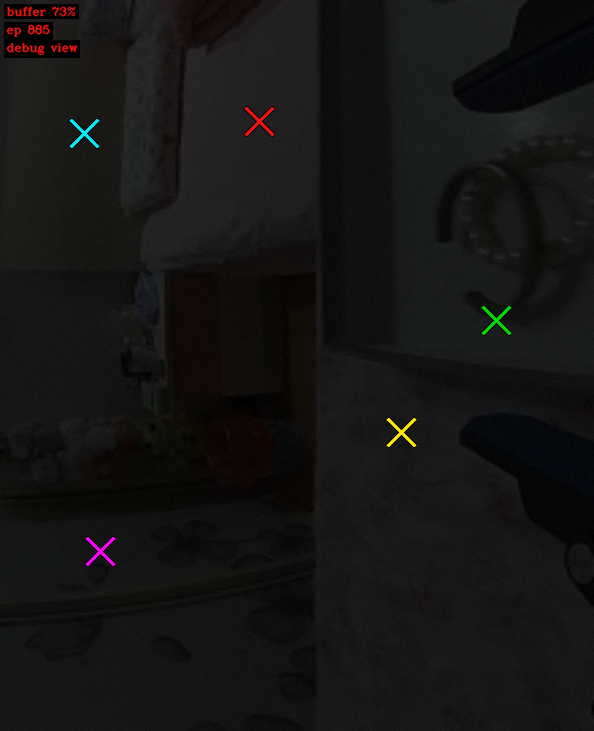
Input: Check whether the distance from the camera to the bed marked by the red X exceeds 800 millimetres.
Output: yep
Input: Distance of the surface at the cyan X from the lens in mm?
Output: Depth: 1923 millimetres.
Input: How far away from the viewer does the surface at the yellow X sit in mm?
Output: Depth: 317 millimetres.
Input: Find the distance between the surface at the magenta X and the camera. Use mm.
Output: Somewhere near 1665 millimetres.
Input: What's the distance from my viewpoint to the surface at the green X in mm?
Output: Close to 243 millimetres.
